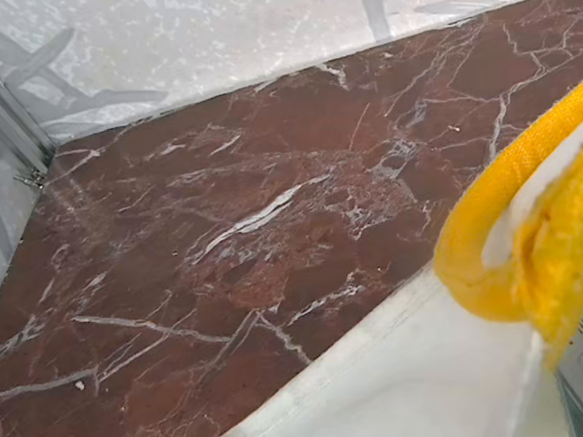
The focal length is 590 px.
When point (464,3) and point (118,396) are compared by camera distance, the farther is point (464,3).
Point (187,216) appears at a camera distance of 55.0 centimetres.
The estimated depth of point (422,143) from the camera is 49.1 centimetres.
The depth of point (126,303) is 51.2 centimetres.
